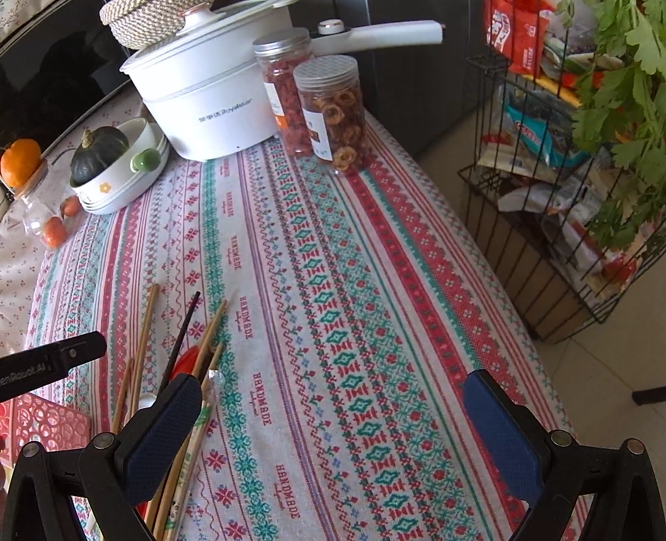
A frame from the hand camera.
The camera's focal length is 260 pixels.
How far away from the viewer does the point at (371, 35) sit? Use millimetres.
316
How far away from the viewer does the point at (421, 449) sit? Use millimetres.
173
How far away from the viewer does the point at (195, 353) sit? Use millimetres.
235
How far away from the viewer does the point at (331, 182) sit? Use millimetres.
318
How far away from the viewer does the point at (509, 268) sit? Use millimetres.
439
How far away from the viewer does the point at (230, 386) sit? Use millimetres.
221
